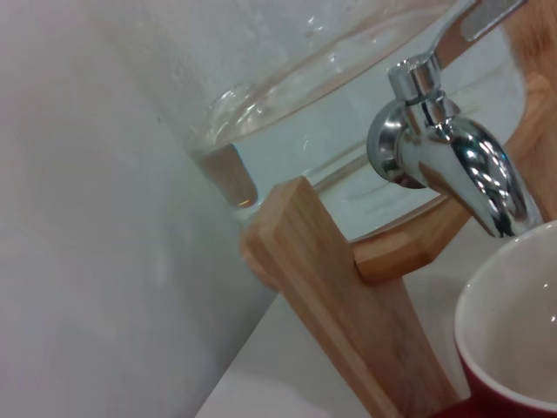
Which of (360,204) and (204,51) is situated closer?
(360,204)

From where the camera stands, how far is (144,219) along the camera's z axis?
344mm

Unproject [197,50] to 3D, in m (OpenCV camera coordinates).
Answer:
(-0.053, -0.114, 0.376)

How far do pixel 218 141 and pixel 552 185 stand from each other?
0.577ft

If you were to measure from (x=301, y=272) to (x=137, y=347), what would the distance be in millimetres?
193

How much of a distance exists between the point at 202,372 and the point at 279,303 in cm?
7.5

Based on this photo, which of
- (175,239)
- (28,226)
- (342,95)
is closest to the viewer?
(342,95)

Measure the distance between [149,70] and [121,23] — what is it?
0.033 m

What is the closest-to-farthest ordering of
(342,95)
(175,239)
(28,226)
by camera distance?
(342,95)
(28,226)
(175,239)

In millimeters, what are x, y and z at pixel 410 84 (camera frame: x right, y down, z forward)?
(40, -37, 155)

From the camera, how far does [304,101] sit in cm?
19.1

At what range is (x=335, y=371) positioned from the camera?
30.8cm

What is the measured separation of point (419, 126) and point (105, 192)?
0.221 m

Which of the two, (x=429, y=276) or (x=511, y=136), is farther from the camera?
(x=429, y=276)

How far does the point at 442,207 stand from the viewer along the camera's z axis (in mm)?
198

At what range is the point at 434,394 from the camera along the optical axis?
22.6 cm

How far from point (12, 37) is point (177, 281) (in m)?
0.176

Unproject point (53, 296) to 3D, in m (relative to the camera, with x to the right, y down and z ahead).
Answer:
(-0.122, 0.047, 0.298)

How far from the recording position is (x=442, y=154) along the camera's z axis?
6.20 inches

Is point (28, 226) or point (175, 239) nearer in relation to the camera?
point (28, 226)

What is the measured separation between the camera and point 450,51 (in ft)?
0.510

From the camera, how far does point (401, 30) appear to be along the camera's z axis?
0.202m

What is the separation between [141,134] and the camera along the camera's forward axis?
1.139 ft
